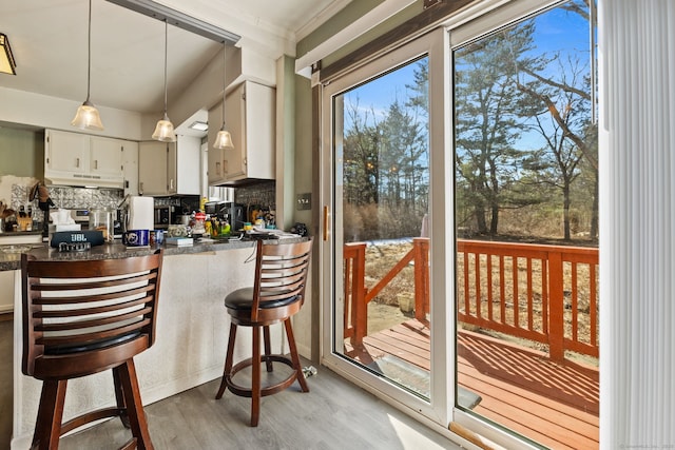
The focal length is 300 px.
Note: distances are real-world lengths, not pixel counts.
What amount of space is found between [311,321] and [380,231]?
0.95 meters

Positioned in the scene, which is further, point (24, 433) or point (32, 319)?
point (24, 433)

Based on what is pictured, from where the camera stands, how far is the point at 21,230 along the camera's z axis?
3.74 m

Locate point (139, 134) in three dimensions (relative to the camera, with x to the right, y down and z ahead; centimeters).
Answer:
(-285, -131, 436)

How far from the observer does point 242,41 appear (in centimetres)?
233

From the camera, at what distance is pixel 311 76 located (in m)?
2.33

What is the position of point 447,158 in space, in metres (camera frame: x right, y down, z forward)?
(0.56, -0.34, 1.54)

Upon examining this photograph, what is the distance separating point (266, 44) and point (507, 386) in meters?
2.84

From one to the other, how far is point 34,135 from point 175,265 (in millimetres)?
3814

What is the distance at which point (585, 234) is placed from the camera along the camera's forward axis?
1274mm

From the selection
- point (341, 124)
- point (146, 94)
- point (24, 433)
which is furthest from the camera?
point (146, 94)

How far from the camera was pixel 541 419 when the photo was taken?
59.2 inches

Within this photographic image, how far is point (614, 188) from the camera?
3.05 ft

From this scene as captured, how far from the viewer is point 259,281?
1594 millimetres

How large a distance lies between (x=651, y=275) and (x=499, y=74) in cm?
110

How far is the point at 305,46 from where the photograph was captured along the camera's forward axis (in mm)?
2441

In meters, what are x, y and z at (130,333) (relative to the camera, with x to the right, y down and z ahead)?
(-0.83, 0.44, 1.22)

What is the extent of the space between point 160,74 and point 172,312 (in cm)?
259

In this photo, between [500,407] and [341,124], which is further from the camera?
[341,124]

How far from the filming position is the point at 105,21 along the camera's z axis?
231 cm

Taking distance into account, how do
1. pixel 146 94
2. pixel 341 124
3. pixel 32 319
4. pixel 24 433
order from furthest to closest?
pixel 146 94, pixel 341 124, pixel 24 433, pixel 32 319

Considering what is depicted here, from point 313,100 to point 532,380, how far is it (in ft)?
7.56
